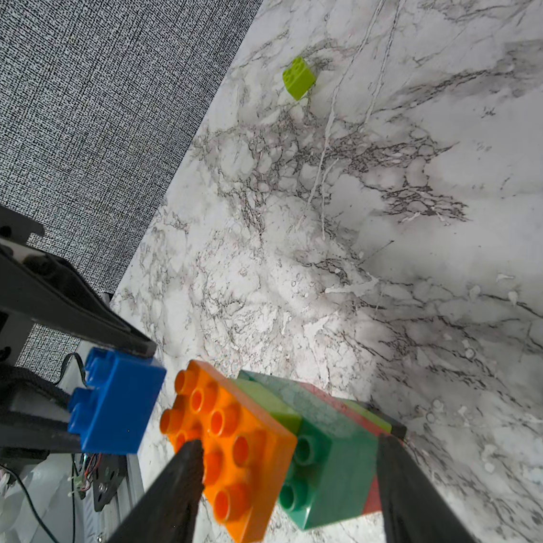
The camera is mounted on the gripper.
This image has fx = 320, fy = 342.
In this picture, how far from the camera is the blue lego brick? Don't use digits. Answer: Twelve centimetres.
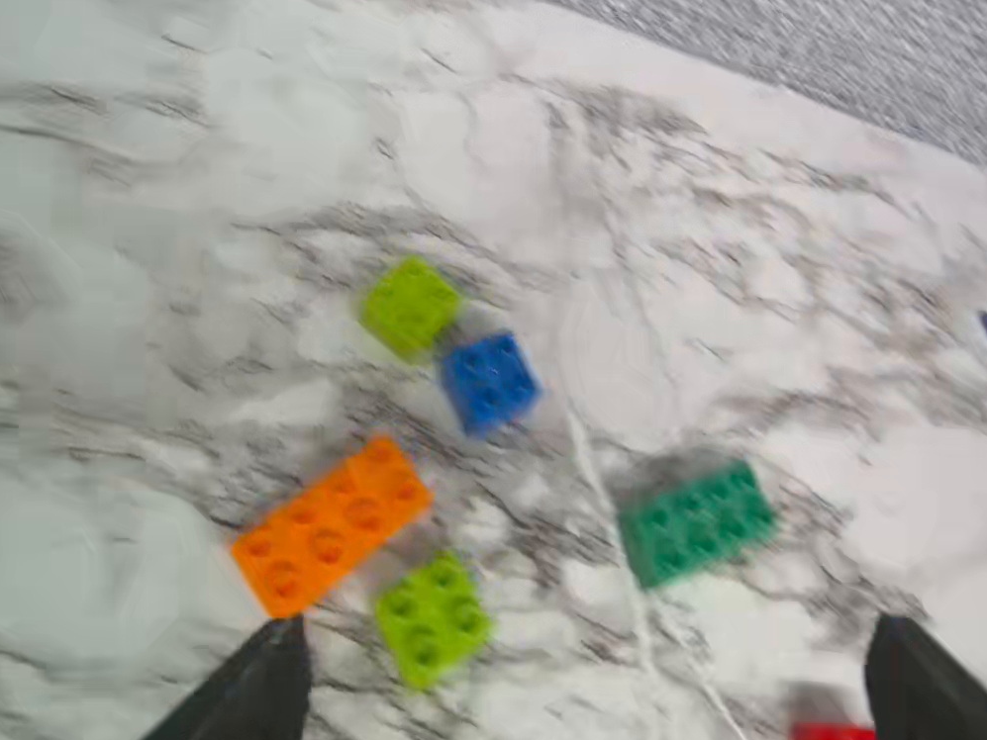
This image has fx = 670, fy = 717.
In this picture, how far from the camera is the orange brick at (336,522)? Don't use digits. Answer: Twenty-four centimetres.
